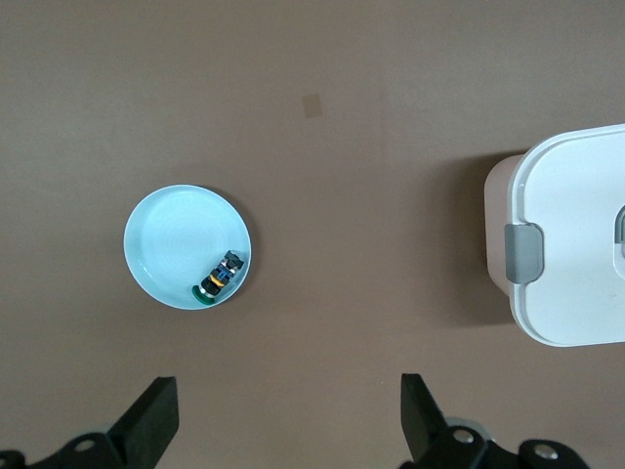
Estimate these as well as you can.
Question: For the hand to aim right at the blue plate at pixel column 181, row 230, up or down according to its camera? Return JSON.
Answer: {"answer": "up"}

Question: How far apart sideways are the gripper tips and the blue plate at pixel column 181, row 230, and in what direction? Use centimeters. Return JSON. Positive means right.
Answer: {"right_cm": -18.9}

Question: Give the along-axis distance from the fingertip plane to the blue plate at pixel column 181, row 230. Use centimeters. Return JSON.
Answer: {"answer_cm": 40.0}

